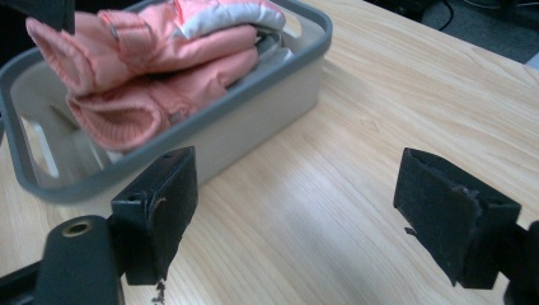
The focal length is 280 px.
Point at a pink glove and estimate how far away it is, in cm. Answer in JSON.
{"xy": [123, 46], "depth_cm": 18.4}
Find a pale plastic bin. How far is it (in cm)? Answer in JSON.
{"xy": [68, 172], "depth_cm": 24.2}
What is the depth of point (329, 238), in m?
0.222
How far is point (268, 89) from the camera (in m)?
0.225
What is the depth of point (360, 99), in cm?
30.6
